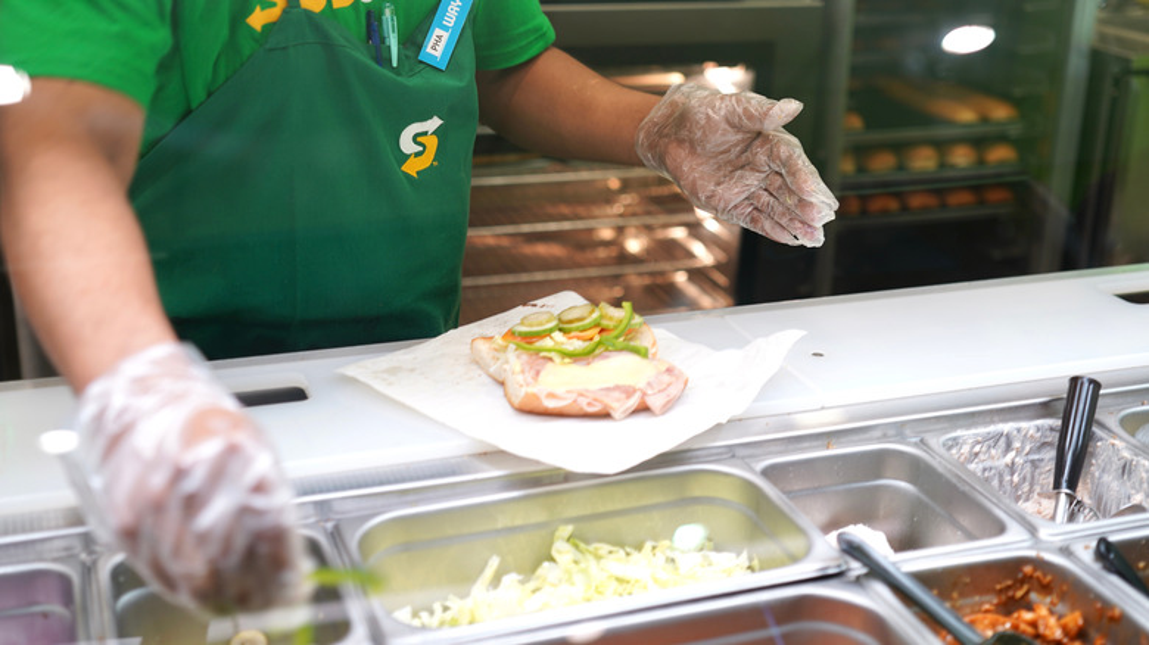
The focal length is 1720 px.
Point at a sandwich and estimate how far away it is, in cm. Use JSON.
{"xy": [581, 362], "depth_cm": 128.9}
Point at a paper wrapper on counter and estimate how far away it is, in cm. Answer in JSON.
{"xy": [570, 438], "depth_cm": 121.3}
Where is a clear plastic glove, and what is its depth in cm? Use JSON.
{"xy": [186, 485], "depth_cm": 88.2}
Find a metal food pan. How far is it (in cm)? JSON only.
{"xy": [887, 497], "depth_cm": 125.0}
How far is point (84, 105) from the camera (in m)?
1.117
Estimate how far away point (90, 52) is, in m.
1.126
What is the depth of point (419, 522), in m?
1.162
